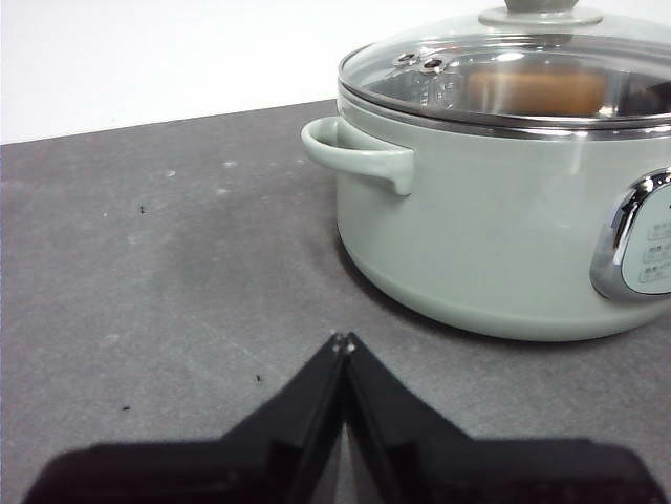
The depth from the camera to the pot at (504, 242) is 9.2 inches.
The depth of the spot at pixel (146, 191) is 19.2 inches.
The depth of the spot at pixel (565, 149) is 8.0 inches.
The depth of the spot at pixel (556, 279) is 9.3 inches.
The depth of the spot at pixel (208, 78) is 27.1 inches.
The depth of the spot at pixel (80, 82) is 25.1 inches.
